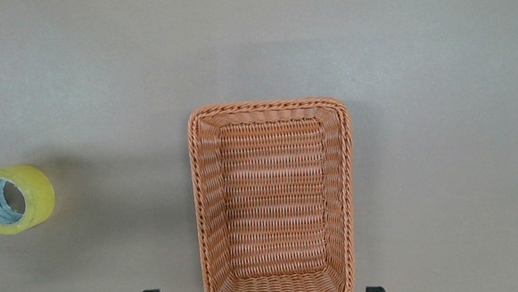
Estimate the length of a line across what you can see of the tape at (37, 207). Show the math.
Physical size ≈ 10.6 cm
Edges: (28, 164), (28, 229)
Size in pixels = 229 - 164 = 65 px
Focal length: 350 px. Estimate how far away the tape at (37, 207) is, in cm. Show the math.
Distance = focal length × physical size / size in pixels = 350 × 10.6 / 65 = 57.1 cm
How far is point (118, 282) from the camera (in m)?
0.622
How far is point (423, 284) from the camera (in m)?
0.618
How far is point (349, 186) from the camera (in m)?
0.524
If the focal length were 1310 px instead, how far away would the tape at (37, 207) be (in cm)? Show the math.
Distance = focal length × physical size / size in pixels = 1310 × 10.6 / 65 = 213.6 cm
